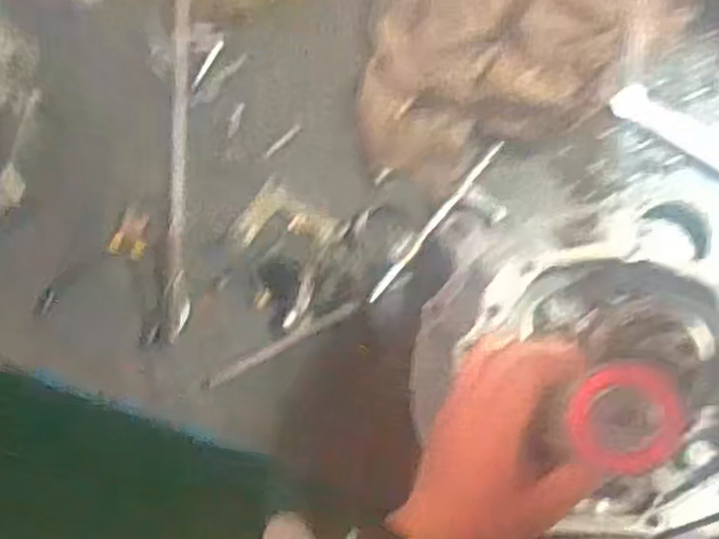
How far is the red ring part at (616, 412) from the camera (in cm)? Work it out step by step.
Endpoints: (560, 420), (688, 421)
Actual span ≈ 5.7 cm
Apparent span = √((688 − 560)² + (421 − 420)²) = 128 px
Focal length ≈ 780 px
Distance from the camera = focal length × actual span / apparent span = 780 × 5.7 / 128 = 34.7 cm
